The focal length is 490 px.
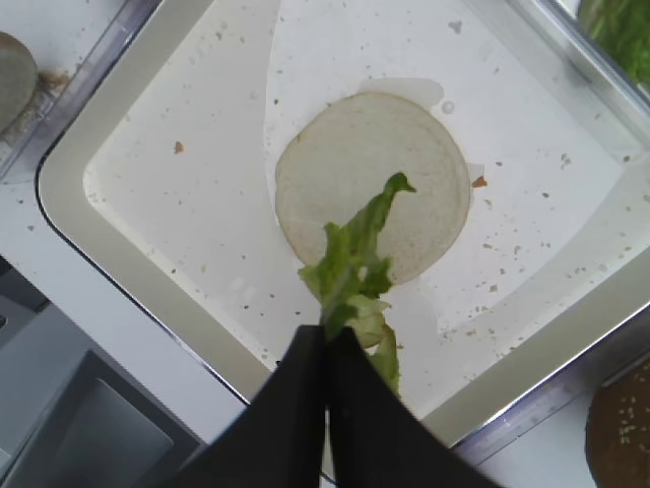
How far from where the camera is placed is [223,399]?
0.30m

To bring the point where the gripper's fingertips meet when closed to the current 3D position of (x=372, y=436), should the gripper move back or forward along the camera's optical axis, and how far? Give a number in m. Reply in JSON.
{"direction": "back", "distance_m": 0.046}

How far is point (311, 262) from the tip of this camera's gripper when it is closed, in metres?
0.14

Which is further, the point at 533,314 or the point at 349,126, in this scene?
the point at 533,314

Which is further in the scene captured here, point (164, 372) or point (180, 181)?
point (164, 372)

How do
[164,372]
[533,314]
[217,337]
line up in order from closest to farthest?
[533,314], [217,337], [164,372]

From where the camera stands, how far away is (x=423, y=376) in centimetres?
27.8

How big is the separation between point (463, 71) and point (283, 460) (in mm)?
210

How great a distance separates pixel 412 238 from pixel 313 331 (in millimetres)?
141

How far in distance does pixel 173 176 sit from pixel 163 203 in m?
0.02

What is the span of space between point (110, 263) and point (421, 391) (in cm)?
18.5

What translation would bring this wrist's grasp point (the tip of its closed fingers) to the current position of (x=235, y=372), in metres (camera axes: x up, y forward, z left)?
(-0.047, 0.158, 0.051)

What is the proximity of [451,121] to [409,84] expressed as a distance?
2.7cm

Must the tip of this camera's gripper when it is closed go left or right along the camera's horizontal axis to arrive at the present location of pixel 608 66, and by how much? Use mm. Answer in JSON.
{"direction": "right", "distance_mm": 102}

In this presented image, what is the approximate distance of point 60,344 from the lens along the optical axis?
0.53 m

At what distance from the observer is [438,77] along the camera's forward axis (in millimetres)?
237

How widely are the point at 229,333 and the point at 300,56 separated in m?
0.16

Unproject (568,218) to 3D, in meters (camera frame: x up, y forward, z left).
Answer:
(0.005, 0.245, -0.118)

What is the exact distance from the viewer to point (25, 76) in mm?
244

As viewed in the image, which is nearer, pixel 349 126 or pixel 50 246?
pixel 349 126

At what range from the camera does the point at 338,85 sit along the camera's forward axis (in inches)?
9.61

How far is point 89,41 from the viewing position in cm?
26.1

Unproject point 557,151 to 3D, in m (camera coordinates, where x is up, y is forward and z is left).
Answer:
(0.037, 0.238, -0.109)

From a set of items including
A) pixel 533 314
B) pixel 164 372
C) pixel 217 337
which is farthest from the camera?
pixel 164 372

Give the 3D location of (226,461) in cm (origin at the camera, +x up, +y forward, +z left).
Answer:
(-3.1, 6.6, 1.3)

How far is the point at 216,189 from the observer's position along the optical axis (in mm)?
266

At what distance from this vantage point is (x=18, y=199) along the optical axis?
0.952 ft
